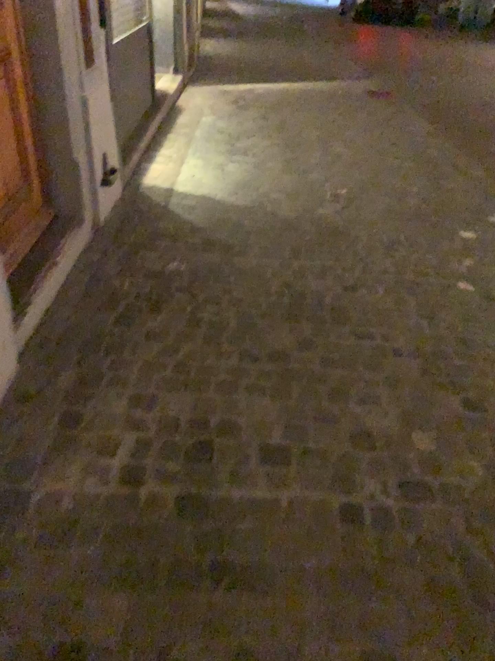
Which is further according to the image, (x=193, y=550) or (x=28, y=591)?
(x=193, y=550)

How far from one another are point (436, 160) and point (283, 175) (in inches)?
59.1

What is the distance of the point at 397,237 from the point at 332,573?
2.34 metres

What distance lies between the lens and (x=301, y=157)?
15.1ft

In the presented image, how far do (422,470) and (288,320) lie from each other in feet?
2.97

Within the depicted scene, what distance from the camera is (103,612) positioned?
1.27 meters

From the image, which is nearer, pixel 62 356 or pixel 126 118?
pixel 62 356

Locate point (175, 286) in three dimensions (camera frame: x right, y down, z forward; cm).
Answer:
(-33, -17, 257)

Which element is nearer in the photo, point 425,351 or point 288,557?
point 288,557

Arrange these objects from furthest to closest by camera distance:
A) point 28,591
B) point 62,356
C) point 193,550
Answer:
point 62,356 > point 193,550 > point 28,591

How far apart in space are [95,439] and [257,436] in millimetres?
513

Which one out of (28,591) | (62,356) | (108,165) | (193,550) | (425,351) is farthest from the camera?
(108,165)

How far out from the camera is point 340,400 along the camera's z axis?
1.98 m

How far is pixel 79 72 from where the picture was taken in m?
2.62

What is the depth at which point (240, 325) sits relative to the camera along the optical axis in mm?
2342

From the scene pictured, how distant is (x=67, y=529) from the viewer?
1449mm

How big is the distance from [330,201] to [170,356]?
209cm

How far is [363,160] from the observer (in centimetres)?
463

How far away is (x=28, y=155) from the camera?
2469mm

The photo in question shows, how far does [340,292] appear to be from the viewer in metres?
2.66

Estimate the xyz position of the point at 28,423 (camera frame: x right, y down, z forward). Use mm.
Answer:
(-691, 317, 1744)

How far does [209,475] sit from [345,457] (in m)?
0.44

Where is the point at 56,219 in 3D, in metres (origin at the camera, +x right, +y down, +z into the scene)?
(-0.98, -0.54, 2.84)
